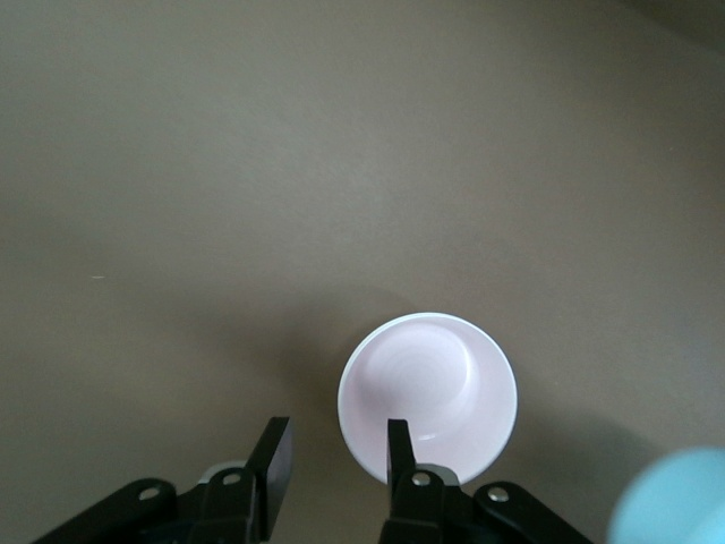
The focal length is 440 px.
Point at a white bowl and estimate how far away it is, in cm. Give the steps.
Location: (432, 371)
Opposite edges: (338, 397), (515, 397)
Size in the image = 515 - 338 = 177 px
Real size ≈ 13.0 cm
Depth = focal length · real size / size in the image = 440 · 13.0 / 177 = 32.3 cm
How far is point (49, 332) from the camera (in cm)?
32.4
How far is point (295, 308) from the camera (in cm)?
33.7
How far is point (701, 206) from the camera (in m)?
0.352
